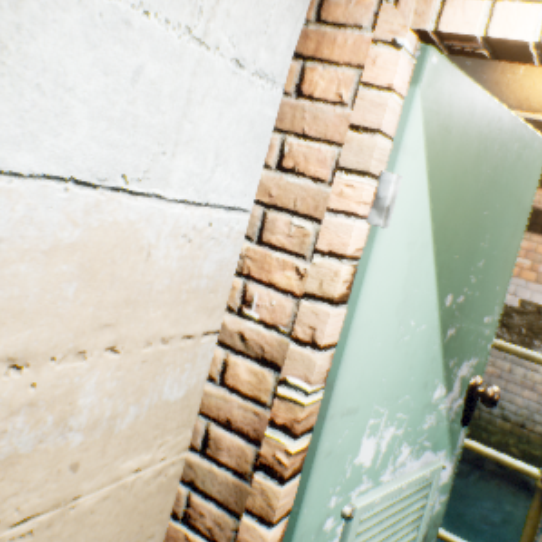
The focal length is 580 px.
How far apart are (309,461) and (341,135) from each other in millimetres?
830

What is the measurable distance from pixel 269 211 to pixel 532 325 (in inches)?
188

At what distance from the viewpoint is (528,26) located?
1.15 metres

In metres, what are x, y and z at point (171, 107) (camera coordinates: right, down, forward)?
(-0.20, -0.34, 1.17)

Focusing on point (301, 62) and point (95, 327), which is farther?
point (301, 62)

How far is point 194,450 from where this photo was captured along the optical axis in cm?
164

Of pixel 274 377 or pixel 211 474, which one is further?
pixel 211 474

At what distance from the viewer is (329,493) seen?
5.33ft

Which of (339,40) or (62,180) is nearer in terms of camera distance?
(62,180)

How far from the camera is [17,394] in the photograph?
1.09m

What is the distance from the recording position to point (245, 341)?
1.55 metres

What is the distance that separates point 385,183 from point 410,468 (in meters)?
1.09

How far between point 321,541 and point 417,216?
927 mm

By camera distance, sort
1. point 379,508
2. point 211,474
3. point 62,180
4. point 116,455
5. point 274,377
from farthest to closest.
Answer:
point 379,508 > point 211,474 > point 274,377 > point 116,455 > point 62,180

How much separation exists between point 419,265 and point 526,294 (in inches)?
175

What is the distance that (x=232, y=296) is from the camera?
1573mm

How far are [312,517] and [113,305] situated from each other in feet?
2.66

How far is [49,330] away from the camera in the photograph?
110cm

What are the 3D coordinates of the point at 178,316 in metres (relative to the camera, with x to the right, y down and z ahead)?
(-0.22, 0.10, 1.42)

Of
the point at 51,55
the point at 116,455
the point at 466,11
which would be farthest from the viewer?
the point at 116,455

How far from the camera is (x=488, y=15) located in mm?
1190

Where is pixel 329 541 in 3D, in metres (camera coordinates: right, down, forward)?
(0.17, 0.74, 1.71)

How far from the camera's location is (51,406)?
3.85ft
